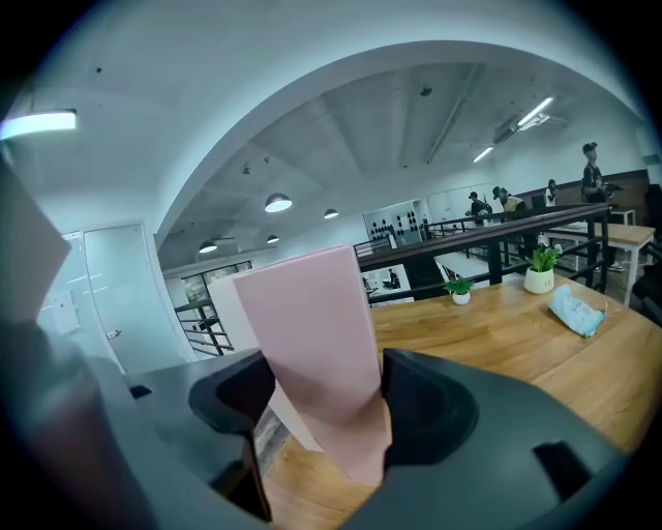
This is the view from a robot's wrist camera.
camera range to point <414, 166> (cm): 479
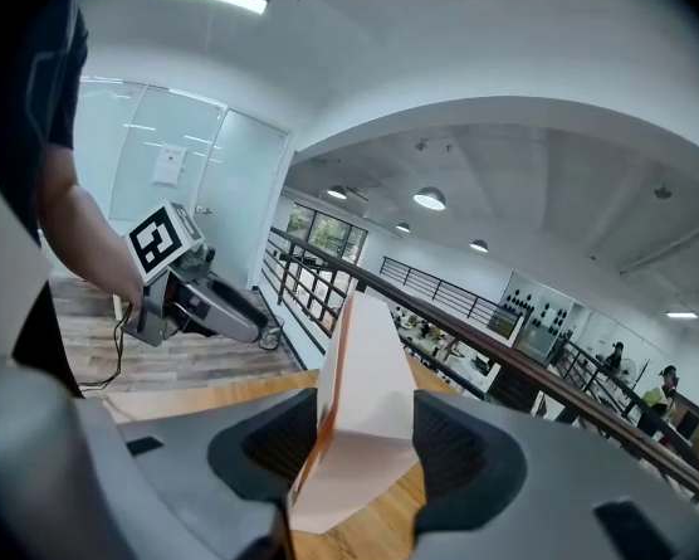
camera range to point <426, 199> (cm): 263
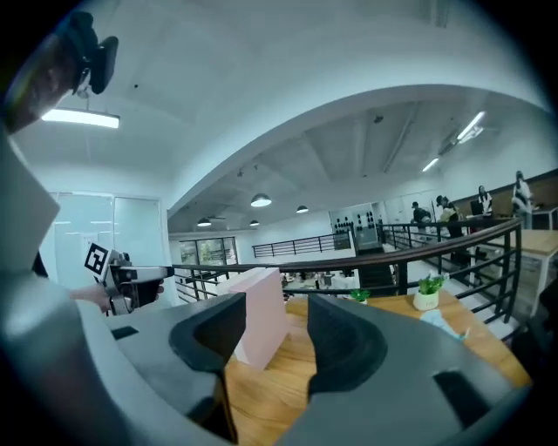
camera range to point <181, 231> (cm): 464
